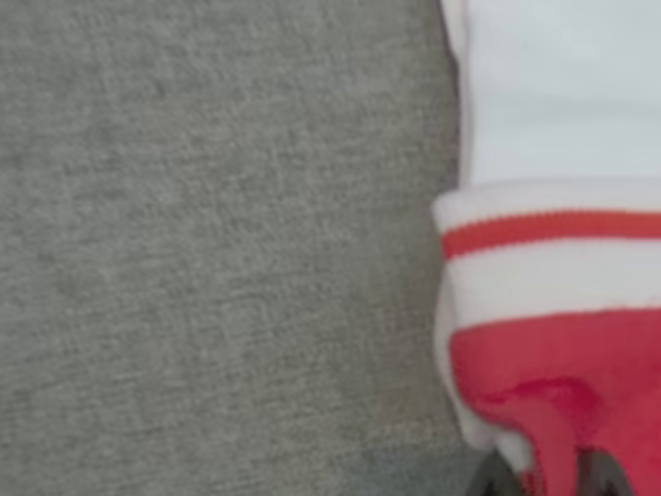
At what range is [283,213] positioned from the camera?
5.42 inches

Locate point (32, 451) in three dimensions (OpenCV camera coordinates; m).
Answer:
(-0.043, 0.030, 0.132)

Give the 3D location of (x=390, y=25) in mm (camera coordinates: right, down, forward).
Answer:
(10, -35, 143)

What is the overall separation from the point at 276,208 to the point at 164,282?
0.066 ft

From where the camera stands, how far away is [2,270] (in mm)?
138

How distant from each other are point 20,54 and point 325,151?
46 mm

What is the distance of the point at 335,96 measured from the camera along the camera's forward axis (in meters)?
0.141

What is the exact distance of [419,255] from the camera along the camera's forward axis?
13.5 centimetres

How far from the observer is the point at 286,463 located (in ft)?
0.427

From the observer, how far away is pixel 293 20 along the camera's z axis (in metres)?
0.144

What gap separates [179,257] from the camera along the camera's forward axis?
137 millimetres

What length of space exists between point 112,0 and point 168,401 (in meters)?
0.061

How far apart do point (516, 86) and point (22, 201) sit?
0.247 ft

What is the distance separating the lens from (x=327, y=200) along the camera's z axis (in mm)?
138

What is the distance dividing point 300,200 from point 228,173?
0.037 feet

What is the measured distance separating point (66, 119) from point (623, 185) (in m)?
0.084

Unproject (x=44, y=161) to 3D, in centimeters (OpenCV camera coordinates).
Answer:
(-4.0, -1.2, 14.1)

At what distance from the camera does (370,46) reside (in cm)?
14.3
